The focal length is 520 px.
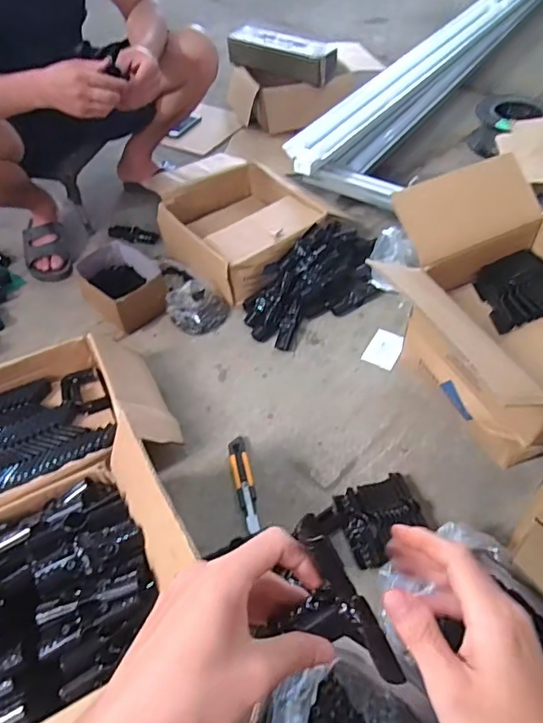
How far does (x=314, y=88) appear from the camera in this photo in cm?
156.0

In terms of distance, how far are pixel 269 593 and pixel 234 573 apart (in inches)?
2.27

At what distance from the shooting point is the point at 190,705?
26.8cm

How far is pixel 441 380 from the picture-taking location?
0.92 metres

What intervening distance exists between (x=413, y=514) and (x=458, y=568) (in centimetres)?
53.1

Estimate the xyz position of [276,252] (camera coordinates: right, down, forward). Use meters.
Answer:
(0.012, -0.243, 1.148)

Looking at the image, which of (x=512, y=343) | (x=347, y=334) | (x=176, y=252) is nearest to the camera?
(x=512, y=343)

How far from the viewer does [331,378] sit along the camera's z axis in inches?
41.29

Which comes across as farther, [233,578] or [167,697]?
[233,578]

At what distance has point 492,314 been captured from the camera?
35.54 inches

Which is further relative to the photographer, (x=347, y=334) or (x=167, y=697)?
(x=347, y=334)

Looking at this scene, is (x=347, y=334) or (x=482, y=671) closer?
(x=482, y=671)

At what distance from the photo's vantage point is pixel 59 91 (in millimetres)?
938

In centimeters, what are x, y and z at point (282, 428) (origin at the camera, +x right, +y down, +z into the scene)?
(2.2, 12.8, 98.6)

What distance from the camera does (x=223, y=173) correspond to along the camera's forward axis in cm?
133.7

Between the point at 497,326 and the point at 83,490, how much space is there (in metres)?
0.72

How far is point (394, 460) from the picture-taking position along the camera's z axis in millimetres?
928

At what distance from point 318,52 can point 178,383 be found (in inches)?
45.62

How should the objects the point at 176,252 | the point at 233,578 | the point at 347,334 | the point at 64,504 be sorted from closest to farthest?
the point at 233,578 < the point at 64,504 < the point at 347,334 < the point at 176,252

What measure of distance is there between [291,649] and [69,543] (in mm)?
475

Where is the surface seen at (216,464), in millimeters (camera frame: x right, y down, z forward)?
(-100, 186, 938)

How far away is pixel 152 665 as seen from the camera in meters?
0.28

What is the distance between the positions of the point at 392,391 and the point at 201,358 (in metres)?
0.40
